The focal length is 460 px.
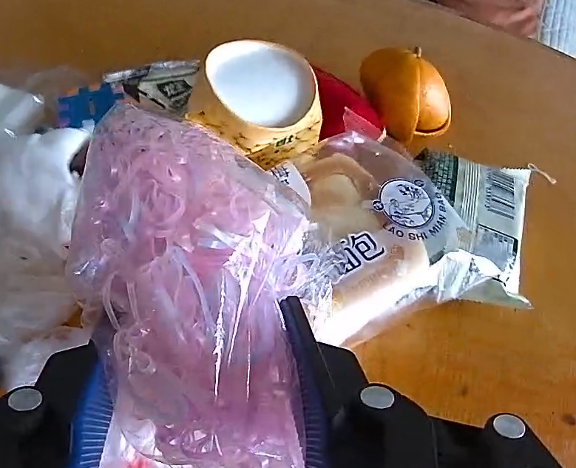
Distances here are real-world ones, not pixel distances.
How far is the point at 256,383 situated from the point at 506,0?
108.2 centimetres

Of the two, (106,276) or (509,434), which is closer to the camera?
(509,434)

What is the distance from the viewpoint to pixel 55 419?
0.069m

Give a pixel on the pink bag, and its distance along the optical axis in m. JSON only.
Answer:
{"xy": [188, 263], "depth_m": 0.110}

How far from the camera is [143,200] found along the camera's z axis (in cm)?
11.2

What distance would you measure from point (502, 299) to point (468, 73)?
24.4 cm

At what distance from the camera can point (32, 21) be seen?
33.6 centimetres

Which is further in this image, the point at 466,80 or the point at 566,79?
the point at 566,79

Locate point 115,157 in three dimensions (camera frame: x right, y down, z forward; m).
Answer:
(-0.047, -0.021, 0.118)

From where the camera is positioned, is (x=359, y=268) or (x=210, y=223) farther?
(x=359, y=268)

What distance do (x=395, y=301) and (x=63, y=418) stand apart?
133 mm

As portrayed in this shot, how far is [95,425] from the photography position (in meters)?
0.079

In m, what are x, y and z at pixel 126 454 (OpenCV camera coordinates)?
(-0.046, 0.068, 0.120)

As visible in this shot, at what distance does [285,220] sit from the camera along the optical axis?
128 mm

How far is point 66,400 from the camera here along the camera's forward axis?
0.074 meters

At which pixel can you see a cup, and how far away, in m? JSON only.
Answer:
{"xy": [262, 101], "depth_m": 0.180}

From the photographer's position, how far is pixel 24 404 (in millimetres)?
69

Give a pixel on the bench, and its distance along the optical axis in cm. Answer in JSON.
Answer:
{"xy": [572, 367], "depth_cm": 21.4}

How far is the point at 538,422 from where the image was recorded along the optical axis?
7.62 inches

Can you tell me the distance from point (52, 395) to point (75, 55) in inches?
12.36
